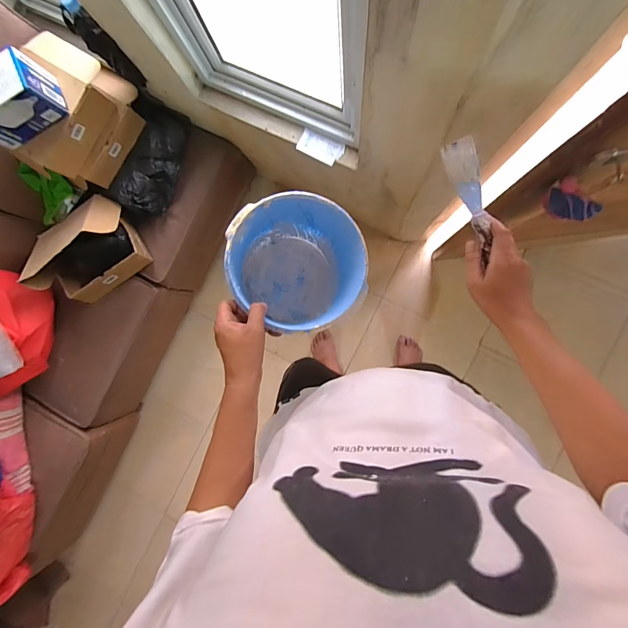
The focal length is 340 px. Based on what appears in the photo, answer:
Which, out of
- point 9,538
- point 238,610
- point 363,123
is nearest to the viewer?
point 238,610

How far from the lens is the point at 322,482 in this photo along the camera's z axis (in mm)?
281

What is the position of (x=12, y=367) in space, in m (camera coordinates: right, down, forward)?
(-0.953, 0.162, 1.061)

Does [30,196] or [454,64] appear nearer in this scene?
[454,64]

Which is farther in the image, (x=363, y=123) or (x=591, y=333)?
(x=591, y=333)

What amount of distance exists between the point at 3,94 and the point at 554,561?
4.146 feet

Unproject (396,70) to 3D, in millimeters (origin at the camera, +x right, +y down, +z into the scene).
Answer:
(115, -345, 452)

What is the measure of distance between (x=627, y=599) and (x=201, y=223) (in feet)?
4.131

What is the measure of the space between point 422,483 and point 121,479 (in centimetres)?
180.2

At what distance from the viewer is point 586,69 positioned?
1.283 feet

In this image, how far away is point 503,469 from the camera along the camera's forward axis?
0.969 feet

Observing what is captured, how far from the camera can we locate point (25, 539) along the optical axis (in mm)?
1228

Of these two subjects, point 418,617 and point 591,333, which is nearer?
point 418,617

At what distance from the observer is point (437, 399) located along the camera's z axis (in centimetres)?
39.7

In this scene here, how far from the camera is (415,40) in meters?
0.392

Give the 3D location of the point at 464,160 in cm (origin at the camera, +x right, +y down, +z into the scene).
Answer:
(20.6, -21.5, 46.1)

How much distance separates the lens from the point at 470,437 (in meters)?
0.339

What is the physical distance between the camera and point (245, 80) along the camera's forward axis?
848 mm

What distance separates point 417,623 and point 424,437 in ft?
0.546

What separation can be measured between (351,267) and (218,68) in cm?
70.8

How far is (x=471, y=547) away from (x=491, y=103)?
50.5cm

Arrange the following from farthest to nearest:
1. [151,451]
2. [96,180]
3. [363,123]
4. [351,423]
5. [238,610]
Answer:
[151,451] → [96,180] → [363,123] → [351,423] → [238,610]

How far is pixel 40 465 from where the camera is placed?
4.094 ft
